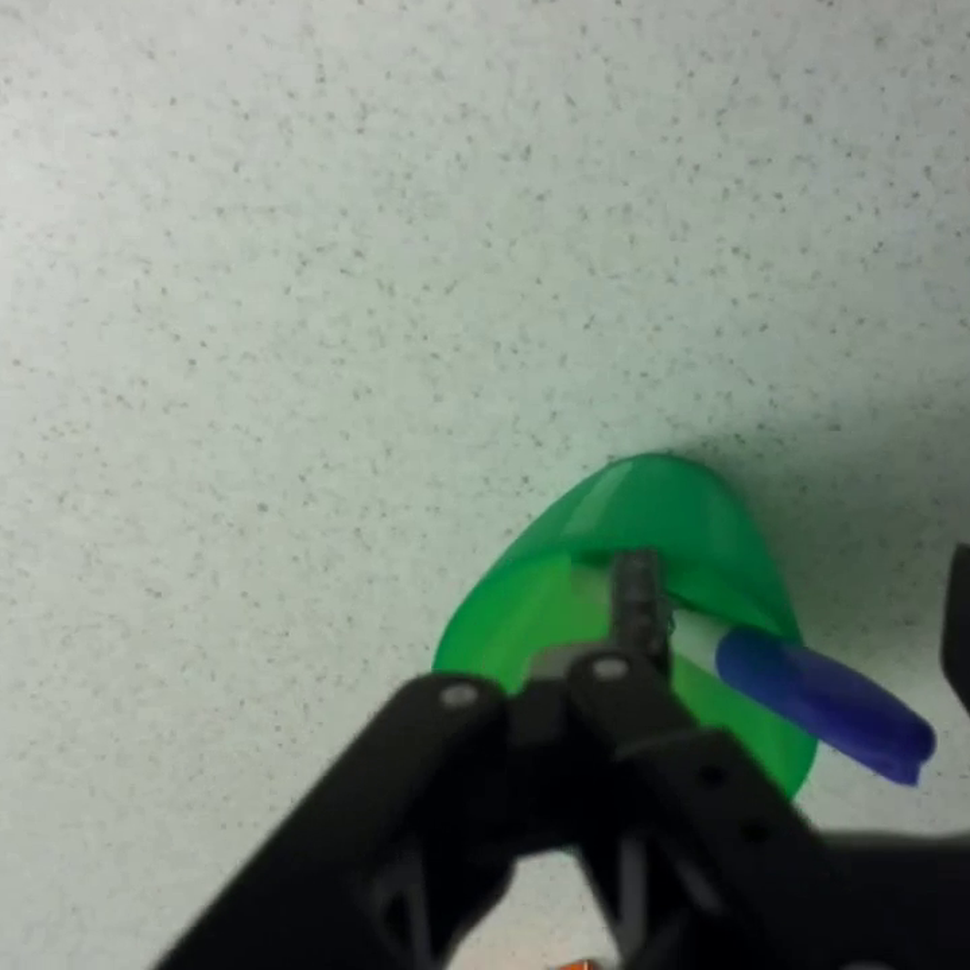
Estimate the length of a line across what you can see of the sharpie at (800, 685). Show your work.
Real span ~ 1.3 cm
Opposite edges: (783, 716), (818, 654)
Span in the image = sqrt((818 - 783)**2 + (716 - 654)**2) = 71 px
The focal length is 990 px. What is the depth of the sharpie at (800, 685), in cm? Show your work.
Depth = focal length * real span / span in the image = 990 * 1.3 / 71 = 18.1 cm
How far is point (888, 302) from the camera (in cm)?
24.1
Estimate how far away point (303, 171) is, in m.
0.246
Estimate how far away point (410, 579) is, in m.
0.291
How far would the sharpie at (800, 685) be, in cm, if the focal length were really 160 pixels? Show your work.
Depth = focal length * real span / span in the image = 160 * 1.3 / 71 = 2.9 cm
